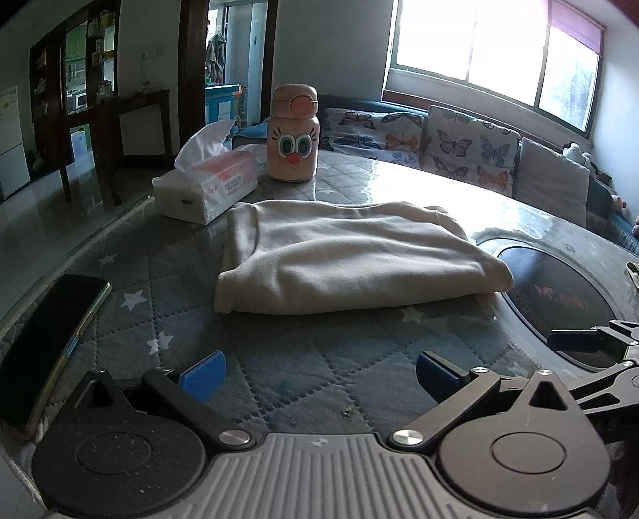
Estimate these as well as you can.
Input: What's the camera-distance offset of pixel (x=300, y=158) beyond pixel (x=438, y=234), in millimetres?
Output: 118 millimeters
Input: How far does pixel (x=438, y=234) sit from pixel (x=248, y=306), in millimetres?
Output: 205 millimeters
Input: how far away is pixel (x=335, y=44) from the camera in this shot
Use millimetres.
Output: 1495 millimeters
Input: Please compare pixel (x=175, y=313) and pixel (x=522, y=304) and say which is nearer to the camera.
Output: pixel (x=175, y=313)
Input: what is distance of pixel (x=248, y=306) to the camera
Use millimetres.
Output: 208 millimeters
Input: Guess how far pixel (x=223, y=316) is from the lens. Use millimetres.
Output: 218 millimeters
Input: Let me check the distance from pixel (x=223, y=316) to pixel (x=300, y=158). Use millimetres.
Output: 286 millimeters
